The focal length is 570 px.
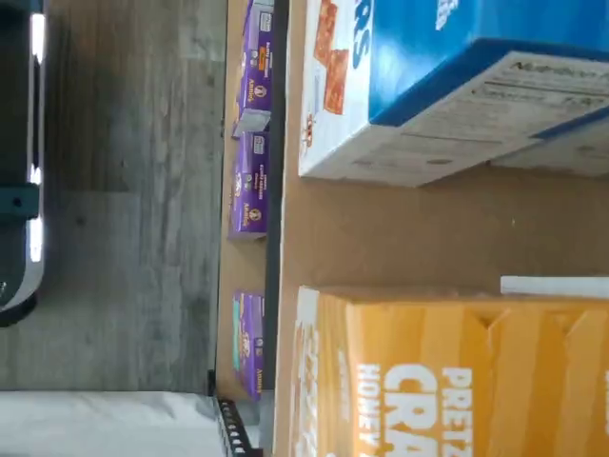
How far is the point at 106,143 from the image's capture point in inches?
39.47

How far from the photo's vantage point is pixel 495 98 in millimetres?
169

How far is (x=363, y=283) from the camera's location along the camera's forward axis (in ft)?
1.107

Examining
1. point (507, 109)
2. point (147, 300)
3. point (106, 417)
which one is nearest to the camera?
point (507, 109)

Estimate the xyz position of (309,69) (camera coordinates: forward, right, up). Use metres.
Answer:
(0.313, -0.002, 0.092)

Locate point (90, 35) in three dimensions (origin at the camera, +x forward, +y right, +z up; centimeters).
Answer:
(100.8, -38.7, 35.4)

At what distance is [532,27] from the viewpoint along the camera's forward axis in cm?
12.7

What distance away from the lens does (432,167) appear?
279mm

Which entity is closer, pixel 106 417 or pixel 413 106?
pixel 413 106

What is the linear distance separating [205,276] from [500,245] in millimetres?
741

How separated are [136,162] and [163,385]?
0.391 meters

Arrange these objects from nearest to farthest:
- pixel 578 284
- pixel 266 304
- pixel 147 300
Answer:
pixel 578 284
pixel 266 304
pixel 147 300

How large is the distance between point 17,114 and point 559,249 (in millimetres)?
605

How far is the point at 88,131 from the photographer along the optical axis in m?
0.997

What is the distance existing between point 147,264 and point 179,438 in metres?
0.297

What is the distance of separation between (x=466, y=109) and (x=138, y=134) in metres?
0.917

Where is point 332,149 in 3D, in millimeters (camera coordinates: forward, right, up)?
(256, 9, 40)

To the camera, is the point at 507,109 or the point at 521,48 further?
the point at 507,109

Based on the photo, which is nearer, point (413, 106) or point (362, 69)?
point (413, 106)

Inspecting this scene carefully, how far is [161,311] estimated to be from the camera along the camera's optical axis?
1008 millimetres

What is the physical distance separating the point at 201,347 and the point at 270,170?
0.705 m

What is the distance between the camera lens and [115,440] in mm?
923

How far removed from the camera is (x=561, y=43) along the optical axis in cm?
12.8
